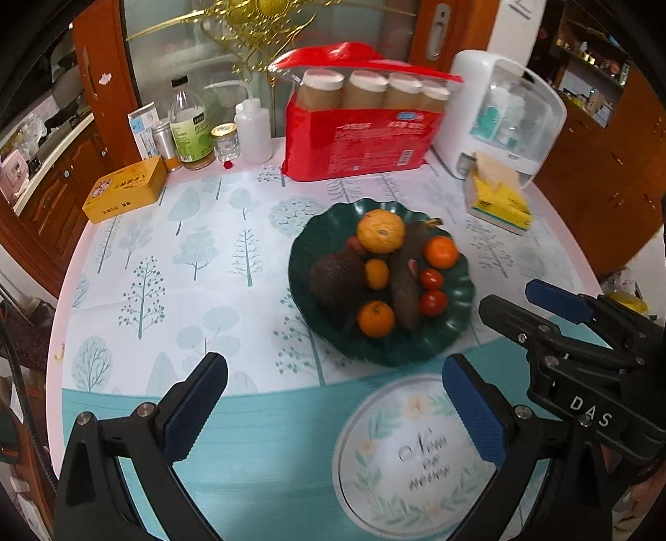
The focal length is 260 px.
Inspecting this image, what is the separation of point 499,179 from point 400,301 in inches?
12.72

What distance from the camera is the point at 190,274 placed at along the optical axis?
0.31m

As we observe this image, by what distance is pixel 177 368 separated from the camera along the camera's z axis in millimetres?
242

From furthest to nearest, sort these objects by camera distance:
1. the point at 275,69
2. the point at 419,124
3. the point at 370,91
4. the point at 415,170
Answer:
the point at 415,170 → the point at 419,124 → the point at 370,91 → the point at 275,69

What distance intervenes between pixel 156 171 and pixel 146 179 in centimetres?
3.4

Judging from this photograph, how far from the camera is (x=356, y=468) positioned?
205mm

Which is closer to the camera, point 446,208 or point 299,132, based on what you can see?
point 299,132

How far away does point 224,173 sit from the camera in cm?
43.4

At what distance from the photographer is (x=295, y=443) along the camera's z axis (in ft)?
0.71

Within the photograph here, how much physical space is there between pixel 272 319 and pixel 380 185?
11.86 inches

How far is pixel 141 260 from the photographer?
316 mm

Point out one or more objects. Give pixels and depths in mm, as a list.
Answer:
- dark green scalloped plate [308, 246]: 326 mm
- yellow tissue pack [499, 200]: 383 mm
- blackened banana [407, 275]: 287 mm
- yellow tin [126, 190]: 340 mm
- dark rough avocado [338, 278]: 261 mm
- white dispenser [501, 116]: 404 mm

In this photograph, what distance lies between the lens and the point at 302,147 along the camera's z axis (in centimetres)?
35.8

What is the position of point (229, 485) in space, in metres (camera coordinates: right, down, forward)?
(-0.107, 0.220, 0.179)

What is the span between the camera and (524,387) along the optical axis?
0.841 ft

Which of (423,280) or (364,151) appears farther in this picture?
(364,151)

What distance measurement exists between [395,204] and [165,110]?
1.697 feet

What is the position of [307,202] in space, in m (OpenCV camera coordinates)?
(-0.041, -0.109, 0.400)
